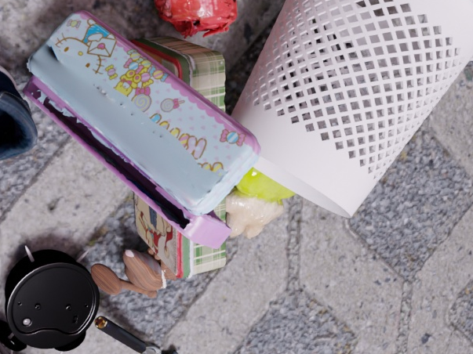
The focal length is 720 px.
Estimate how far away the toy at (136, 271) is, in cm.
70.3
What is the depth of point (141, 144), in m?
0.54
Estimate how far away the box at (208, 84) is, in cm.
65.8
